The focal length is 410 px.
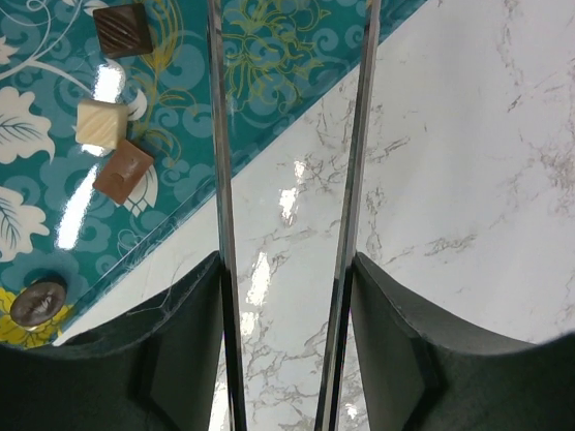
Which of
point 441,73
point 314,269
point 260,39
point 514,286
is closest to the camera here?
point 260,39

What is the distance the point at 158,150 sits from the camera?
0.253m

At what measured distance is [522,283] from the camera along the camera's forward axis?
0.313 metres

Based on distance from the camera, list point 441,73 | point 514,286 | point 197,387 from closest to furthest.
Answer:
point 197,387 < point 441,73 < point 514,286

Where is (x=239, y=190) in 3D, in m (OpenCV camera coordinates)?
(-0.032, -0.017, 0.270)

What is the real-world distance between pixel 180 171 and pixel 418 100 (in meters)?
0.162

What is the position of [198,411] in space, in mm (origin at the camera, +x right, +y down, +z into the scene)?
(-22, 49, 102)

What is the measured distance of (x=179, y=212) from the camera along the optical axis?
0.861 ft

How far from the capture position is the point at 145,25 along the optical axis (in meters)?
0.225

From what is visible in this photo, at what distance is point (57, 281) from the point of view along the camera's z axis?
0.864 feet

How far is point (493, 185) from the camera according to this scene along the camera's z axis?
28.6 centimetres

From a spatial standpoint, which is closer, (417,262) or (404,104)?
(404,104)

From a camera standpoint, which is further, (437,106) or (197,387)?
(437,106)

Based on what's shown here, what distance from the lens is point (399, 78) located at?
258 millimetres

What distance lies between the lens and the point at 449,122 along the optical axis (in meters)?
0.269

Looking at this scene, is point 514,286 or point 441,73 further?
point 514,286

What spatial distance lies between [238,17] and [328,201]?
129 millimetres

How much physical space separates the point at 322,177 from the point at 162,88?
11.5cm

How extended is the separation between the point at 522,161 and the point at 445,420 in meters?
0.273

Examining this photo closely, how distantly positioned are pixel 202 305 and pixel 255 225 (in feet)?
0.568

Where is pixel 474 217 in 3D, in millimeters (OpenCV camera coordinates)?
(136, 1, 292)

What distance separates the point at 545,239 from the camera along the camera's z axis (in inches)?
11.94
